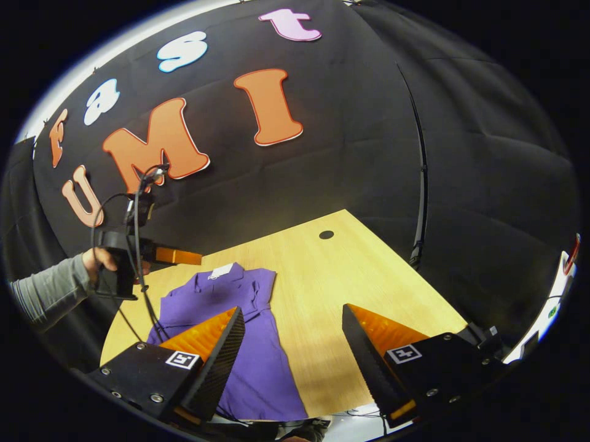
[request] how far is it the spot at (264, 121) to the spot at (350, 261)
Answer in cm. Answer in a sentence.
[reply] It comes to 54.2cm.
[request] How long would a straight line from the spot at (402, 174) to the spot at (364, 260) be (cm)? Tell me briefly.
[reply] Looks like 44.5cm.
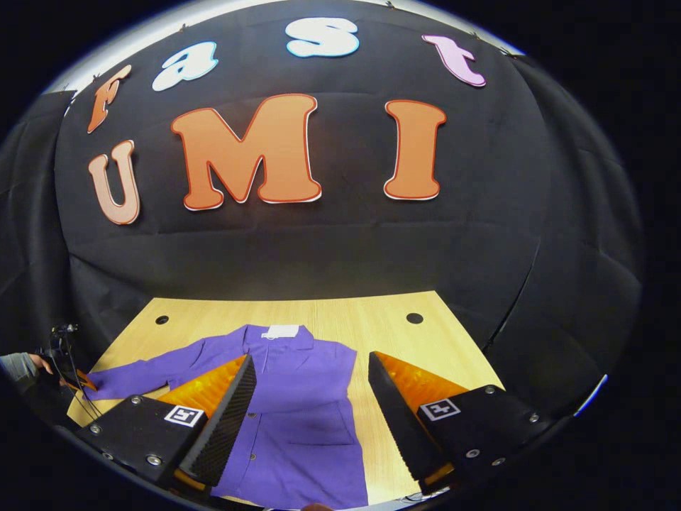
[request] how far is it the spot at (301, 169) to the spot at (230, 375)
Answer in cm. Answer in a sentence.
[reply] It comes to 49.0cm.
[request] How long would a straight line from the spot at (476, 143) to the spot at (355, 118) be (cm)? Tell me briefly.
[reply] Looks like 34.4cm.
